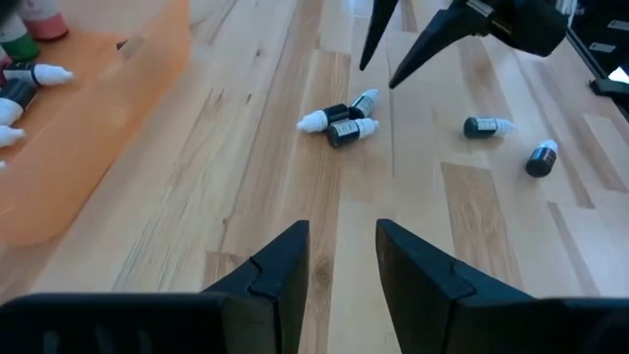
What's the approach-axis offset to the orange tray at pixel (84, 117) from the fingertips?
=> 0.103 m
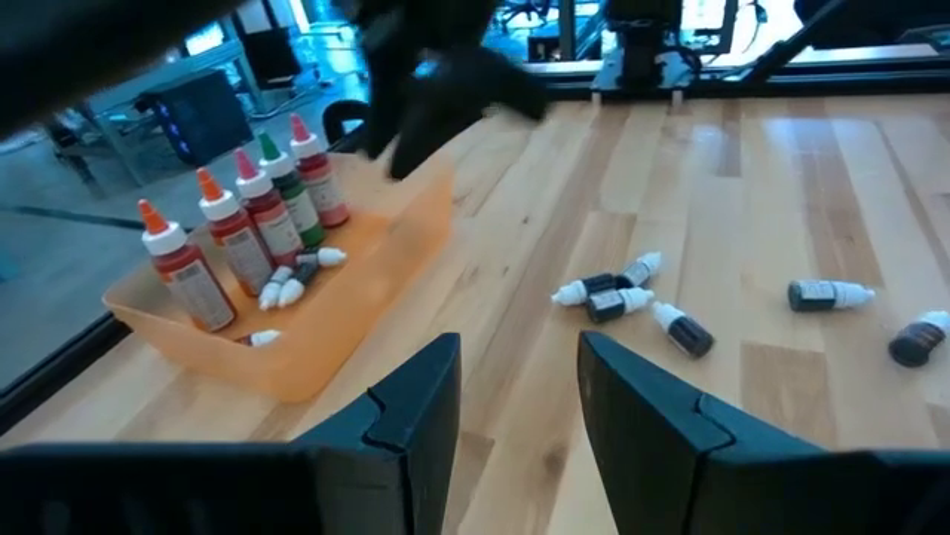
What's the approach-axis offset to the orange tray at pixel (394, 235) from the fingertips?
=> 0.275 m
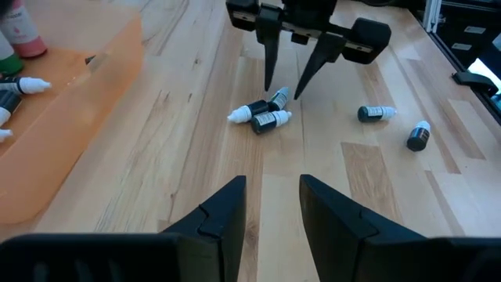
What's the approach-axis offset to the small dark food coloring vial at pixel (371, 113) from the fingertips?
=> 0.201 m
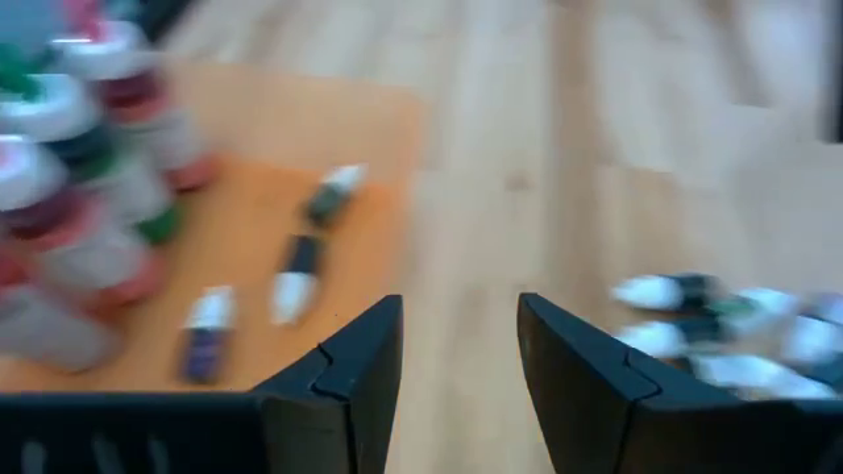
What's the approach-axis offset to the small vial at pixel (112, 59) from the fingertips?
=> 0.114 m
